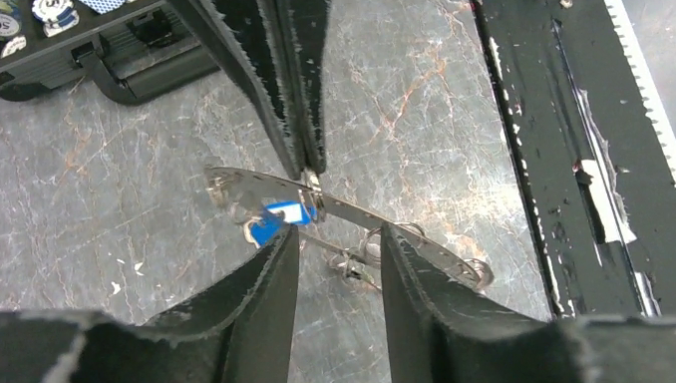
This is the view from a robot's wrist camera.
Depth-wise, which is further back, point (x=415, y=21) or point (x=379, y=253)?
Point (x=415, y=21)
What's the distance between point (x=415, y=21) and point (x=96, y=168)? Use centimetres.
33.5 centimeters
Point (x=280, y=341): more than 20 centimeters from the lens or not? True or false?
False
